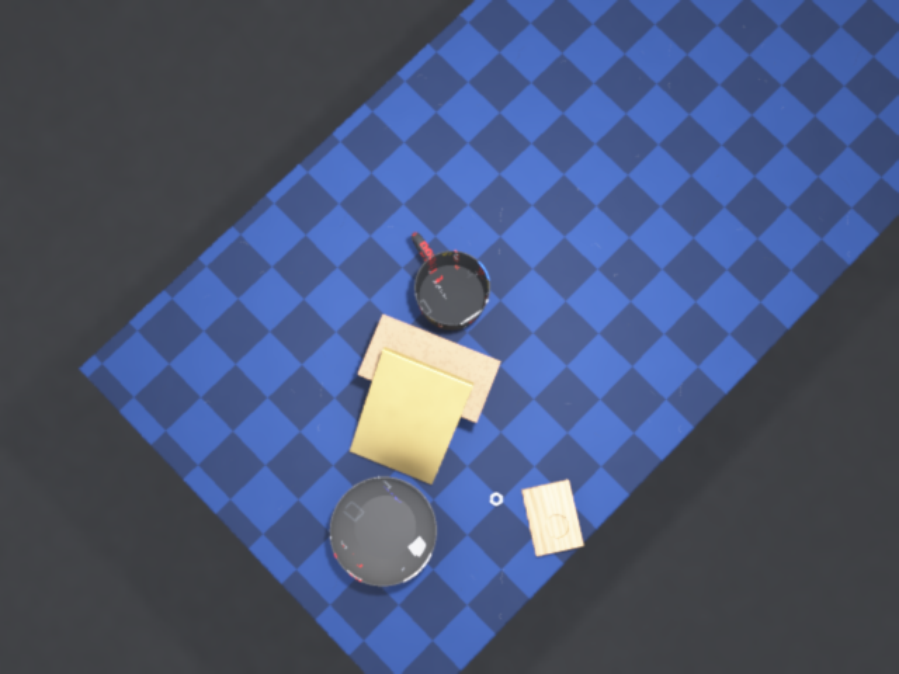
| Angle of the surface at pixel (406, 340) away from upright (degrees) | 90 |
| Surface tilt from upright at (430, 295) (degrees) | 90 |
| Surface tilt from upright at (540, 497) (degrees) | 90 |
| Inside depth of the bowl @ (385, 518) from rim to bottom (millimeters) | 29 |
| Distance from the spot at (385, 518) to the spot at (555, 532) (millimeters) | 193 |
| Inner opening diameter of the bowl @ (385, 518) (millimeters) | 114 |
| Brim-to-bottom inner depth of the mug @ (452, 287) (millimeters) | 61 |
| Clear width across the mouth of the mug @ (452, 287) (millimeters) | 80 |
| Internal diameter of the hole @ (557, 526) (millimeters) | 27 |
